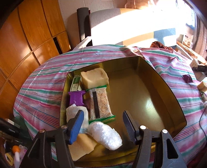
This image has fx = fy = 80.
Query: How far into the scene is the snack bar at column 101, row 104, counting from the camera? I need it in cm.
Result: Roughly 19.1cm from the viewpoint.
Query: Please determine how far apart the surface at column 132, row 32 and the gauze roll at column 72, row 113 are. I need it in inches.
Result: approx 38.0in
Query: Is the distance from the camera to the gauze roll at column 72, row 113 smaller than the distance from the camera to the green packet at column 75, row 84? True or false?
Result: True.
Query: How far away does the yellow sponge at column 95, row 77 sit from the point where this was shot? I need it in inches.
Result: 9.2in, roughly.
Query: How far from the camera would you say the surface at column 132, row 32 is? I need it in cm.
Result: I'd estimate 68.1cm.
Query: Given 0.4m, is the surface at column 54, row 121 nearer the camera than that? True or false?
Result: True.
